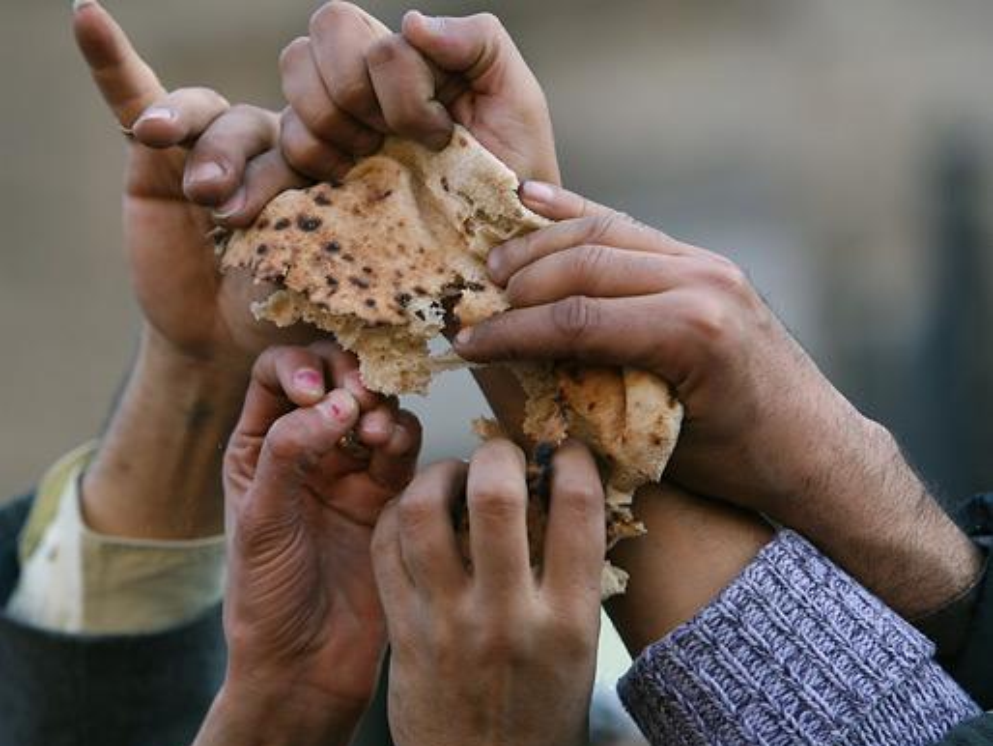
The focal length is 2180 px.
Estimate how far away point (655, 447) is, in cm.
76.4
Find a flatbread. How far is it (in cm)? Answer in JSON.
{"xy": [408, 285], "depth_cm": 81.4}
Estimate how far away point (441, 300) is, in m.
0.815
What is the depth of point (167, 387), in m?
1.083
